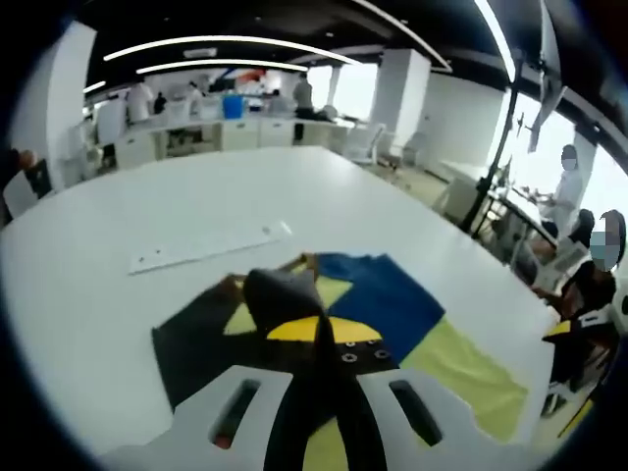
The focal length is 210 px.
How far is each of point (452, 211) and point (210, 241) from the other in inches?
84.09

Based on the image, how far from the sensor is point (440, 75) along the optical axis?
3112mm

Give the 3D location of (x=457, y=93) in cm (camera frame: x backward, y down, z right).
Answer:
(-297.9, -289.2, 286.7)

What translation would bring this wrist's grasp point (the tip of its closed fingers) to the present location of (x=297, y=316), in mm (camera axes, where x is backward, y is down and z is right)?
(0, 4, -13)

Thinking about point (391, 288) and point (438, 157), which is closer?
point (391, 288)

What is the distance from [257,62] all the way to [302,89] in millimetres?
2290

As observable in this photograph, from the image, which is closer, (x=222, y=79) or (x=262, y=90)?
(x=222, y=79)

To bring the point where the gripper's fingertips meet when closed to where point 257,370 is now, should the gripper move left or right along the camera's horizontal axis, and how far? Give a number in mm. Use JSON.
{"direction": "left", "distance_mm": 20}

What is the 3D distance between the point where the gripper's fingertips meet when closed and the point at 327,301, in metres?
0.13

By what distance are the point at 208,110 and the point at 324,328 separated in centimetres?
223.6

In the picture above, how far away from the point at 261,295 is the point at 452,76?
5261 mm

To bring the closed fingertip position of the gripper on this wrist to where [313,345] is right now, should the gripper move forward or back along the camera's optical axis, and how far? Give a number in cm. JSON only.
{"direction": "back", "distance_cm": 4.3}

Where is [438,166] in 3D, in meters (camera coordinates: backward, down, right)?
(-3.896, -1.405, 2.534)

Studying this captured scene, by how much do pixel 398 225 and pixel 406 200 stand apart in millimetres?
180

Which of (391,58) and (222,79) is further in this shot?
(222,79)

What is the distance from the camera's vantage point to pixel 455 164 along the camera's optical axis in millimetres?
1813

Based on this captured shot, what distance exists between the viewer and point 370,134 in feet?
7.20

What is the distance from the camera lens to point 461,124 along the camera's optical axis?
10.398 ft

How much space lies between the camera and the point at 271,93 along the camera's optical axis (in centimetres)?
391.5

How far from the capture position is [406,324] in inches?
9.18

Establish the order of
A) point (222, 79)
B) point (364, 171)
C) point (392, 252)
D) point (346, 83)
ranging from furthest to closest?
point (346, 83) > point (222, 79) > point (364, 171) > point (392, 252)

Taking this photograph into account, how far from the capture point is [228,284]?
0.24 m

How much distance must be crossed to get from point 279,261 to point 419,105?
15.269ft

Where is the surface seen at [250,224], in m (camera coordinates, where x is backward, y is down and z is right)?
(-0.366, -0.012, -0.130)

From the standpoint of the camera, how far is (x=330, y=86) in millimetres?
4895

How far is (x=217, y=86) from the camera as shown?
3881mm

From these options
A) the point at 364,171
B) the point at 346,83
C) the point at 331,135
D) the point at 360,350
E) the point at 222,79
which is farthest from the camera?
the point at 346,83
